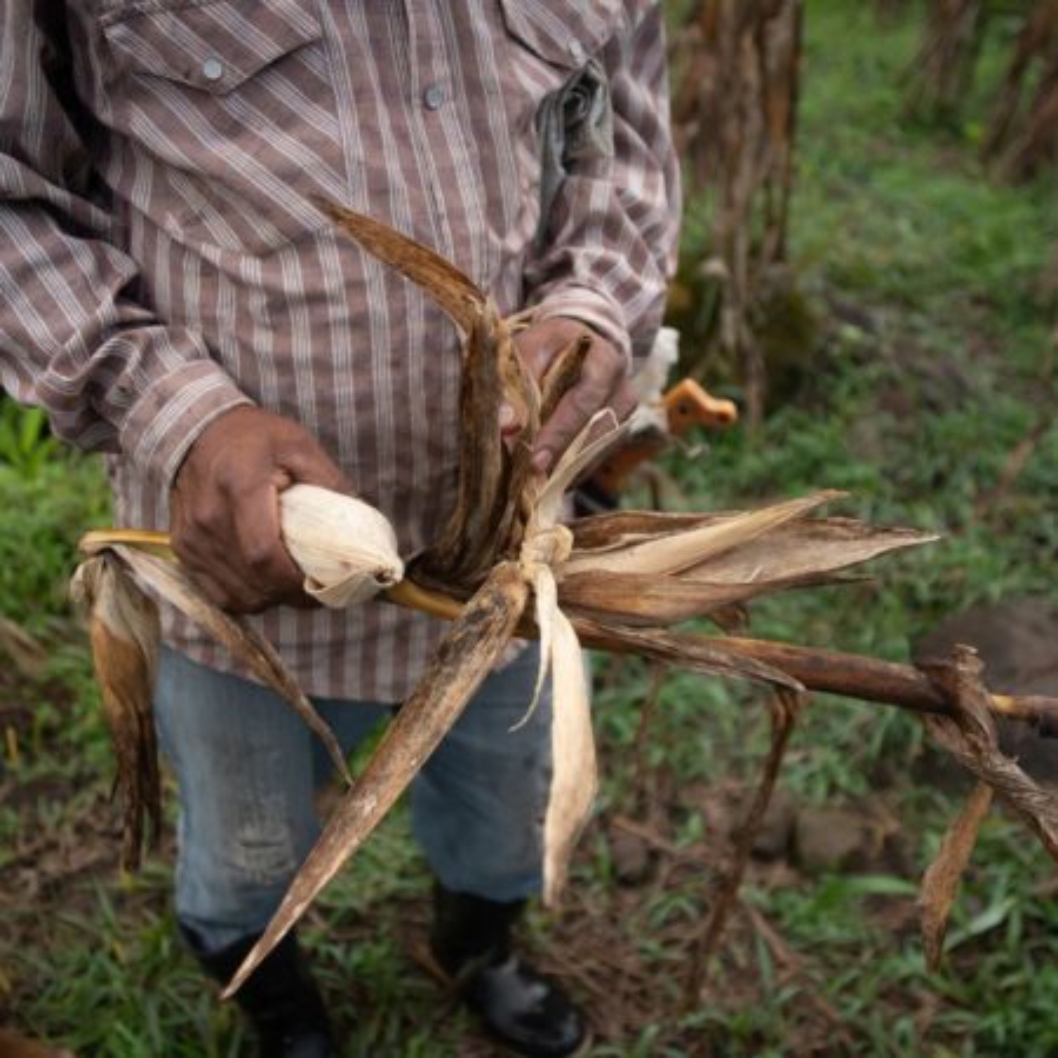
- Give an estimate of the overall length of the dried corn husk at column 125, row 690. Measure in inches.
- about 8.9 in
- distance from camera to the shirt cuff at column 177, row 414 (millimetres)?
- about 1367 mm
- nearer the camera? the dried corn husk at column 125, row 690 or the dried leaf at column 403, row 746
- the dried leaf
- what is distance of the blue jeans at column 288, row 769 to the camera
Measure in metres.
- about 1.607 m
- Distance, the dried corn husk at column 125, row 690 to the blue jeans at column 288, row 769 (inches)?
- about 7.0 in
